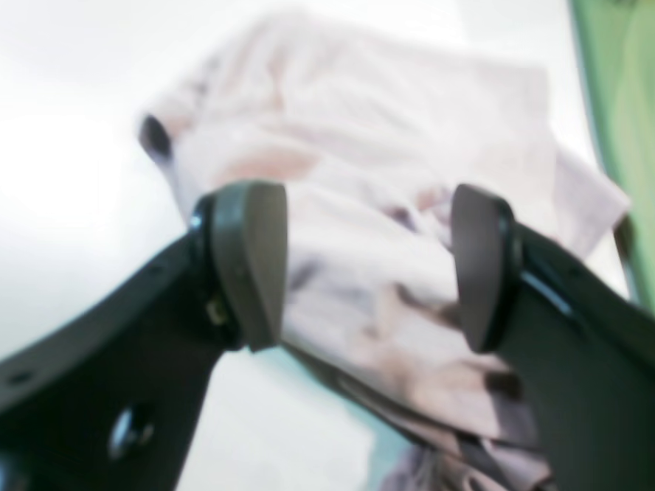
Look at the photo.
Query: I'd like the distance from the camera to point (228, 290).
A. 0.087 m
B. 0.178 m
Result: A
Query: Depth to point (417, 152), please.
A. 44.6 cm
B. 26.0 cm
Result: B
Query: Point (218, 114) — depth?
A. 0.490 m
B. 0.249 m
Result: B
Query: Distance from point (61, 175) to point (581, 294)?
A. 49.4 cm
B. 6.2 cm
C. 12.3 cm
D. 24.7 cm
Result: D
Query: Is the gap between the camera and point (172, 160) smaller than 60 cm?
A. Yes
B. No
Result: A
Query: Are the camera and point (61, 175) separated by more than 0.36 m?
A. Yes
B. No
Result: B
